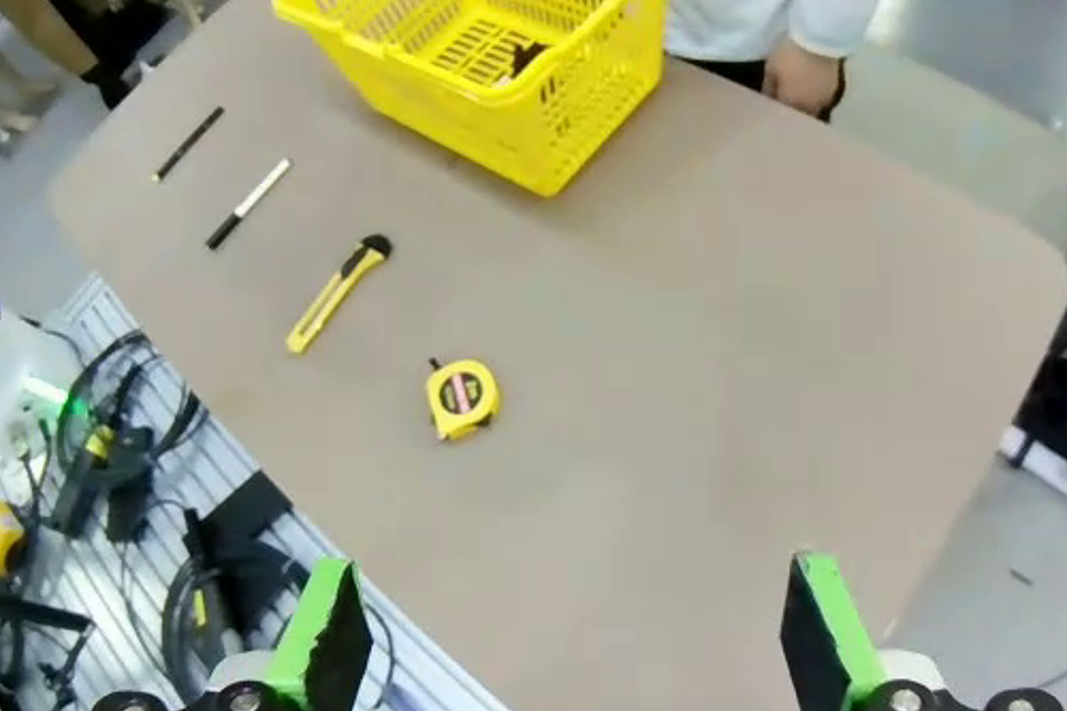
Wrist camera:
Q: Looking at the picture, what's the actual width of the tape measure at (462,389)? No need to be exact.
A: 61 mm
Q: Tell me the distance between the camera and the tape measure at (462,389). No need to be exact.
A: 648 mm
